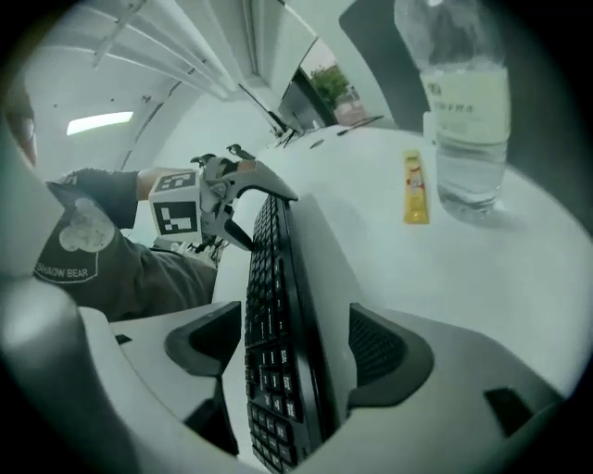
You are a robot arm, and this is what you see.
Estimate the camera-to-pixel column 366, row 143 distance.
0.302 meters

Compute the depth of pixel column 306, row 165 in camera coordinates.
0.435 meters

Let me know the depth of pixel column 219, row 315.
0.058 meters

